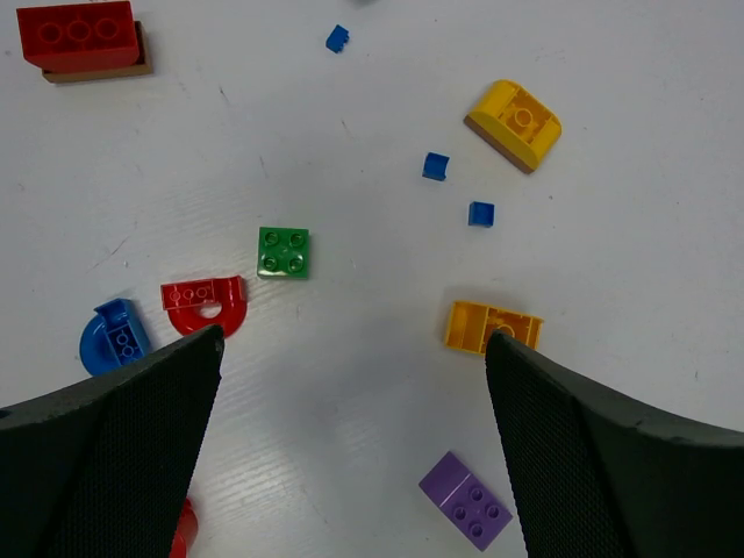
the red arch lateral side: Left.
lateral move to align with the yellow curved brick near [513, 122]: Right 10 cm.
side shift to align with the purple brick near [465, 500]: Right 7 cm.
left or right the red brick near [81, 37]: Left.
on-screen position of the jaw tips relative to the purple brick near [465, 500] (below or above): Above.
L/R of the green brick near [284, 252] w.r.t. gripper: Left.
